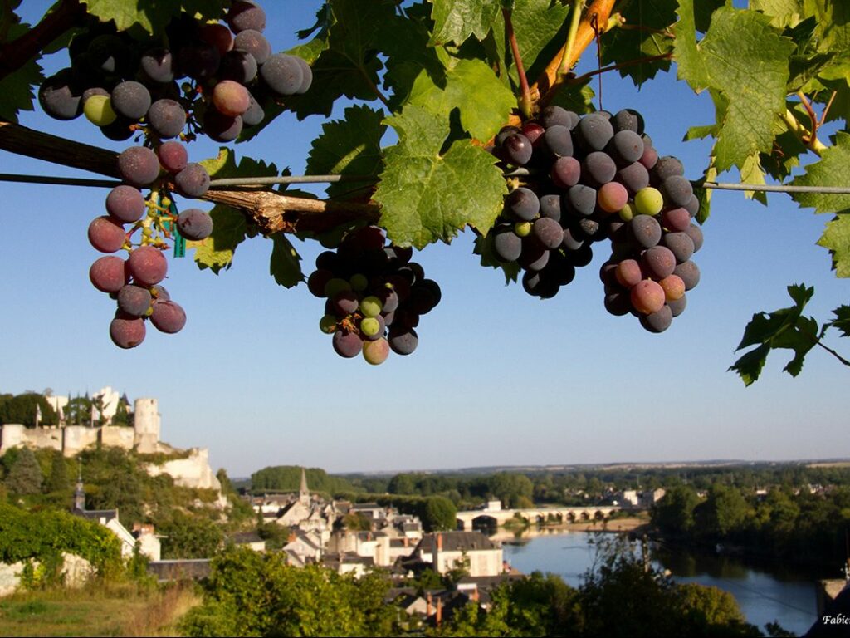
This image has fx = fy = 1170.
To pick up the grape bunch hanging @ 598,208, how wide is it across in cm? Number only. 13.2
Tell me the distance between the camera and the grape bunch hanging @ 598,208. (Unit: cm) Number only. 80.4
how wide would u say the grape stem @ 520,66 is
(Unit: cm) Number only. 0.4
